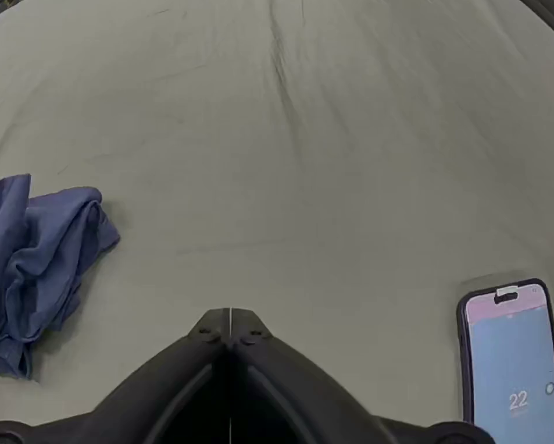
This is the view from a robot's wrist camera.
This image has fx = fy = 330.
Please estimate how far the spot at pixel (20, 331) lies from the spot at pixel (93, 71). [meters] Around 0.416m, point to point.
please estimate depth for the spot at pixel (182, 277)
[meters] Close to 0.265m.
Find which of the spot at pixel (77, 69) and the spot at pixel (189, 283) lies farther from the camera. My answer is the spot at pixel (77, 69).
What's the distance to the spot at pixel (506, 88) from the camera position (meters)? That's 0.307m.
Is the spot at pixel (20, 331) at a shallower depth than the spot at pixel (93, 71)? Yes
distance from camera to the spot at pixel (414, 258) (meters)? It's roughly 0.248m from the lens.
